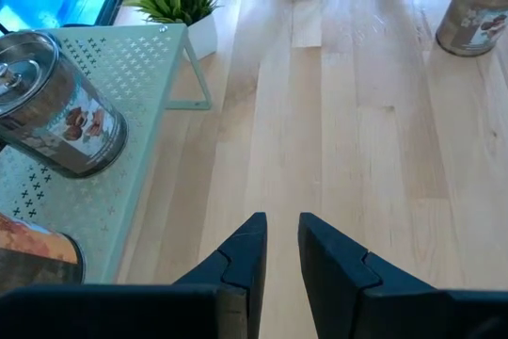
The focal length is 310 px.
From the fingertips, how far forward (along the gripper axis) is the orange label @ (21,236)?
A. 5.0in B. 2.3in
B.
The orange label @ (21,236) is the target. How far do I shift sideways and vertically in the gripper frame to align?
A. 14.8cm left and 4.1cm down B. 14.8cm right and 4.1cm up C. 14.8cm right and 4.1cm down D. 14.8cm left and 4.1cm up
A.
